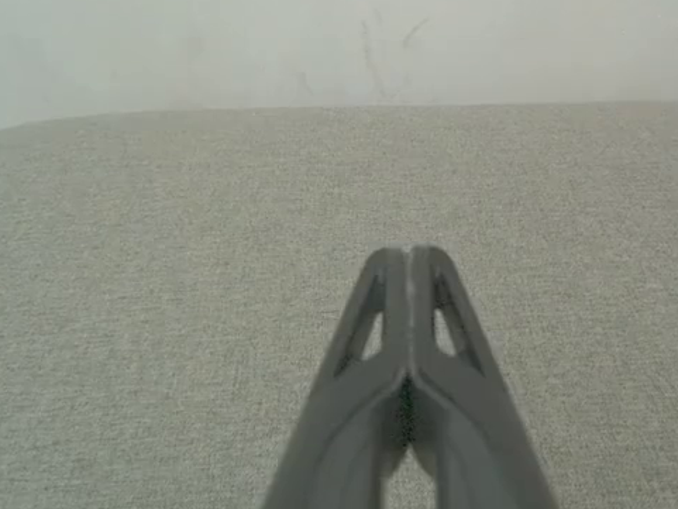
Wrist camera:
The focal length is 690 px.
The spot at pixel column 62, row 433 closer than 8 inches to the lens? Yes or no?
No.
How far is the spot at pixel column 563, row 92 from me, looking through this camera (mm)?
Maybe 586 millimeters.
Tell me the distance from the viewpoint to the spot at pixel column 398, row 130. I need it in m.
The spot at pixel column 398, row 130 sits about 0.410 meters away.
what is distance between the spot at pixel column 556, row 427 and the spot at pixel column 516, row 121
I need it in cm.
~22.7 centimeters
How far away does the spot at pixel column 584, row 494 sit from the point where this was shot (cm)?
Maybe 21.1 centimeters.
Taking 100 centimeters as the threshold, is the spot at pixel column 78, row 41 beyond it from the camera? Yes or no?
No.
